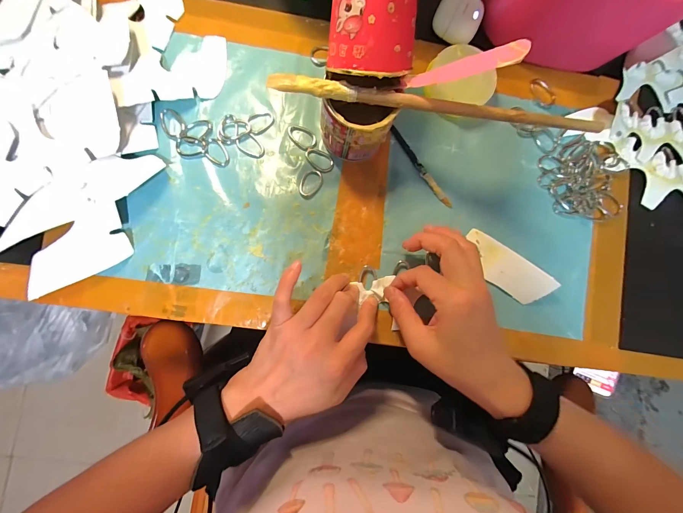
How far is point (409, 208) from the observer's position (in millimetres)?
312

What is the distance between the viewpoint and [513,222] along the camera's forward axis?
12.63 inches

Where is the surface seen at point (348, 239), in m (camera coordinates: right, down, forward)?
(0.007, -0.017, 0.303)

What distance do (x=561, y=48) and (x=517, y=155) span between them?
0.10 metres

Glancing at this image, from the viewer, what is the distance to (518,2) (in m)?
0.28

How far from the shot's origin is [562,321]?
0.32 meters

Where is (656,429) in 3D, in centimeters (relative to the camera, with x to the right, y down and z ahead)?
(85.1, 46.8, 81.9)

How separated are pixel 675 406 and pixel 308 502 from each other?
1.08 metres

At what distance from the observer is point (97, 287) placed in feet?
0.91

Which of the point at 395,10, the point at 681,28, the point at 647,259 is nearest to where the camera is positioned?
the point at 395,10

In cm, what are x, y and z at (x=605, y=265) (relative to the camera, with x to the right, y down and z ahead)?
(28.3, 1.0, 32.5)

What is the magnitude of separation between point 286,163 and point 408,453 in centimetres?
29.0

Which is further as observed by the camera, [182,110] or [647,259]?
[647,259]

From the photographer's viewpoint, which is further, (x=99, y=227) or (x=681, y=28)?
(x=681, y=28)

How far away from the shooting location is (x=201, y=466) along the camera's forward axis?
233 mm

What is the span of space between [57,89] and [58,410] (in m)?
1.20

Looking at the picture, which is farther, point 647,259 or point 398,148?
point 647,259

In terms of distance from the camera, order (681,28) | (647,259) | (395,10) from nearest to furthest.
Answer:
(395,10)
(681,28)
(647,259)

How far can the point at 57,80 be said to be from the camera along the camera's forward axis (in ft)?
0.77

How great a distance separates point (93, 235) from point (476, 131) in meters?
0.38

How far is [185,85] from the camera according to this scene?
0.929 ft

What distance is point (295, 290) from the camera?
296 millimetres

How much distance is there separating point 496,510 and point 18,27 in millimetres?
511
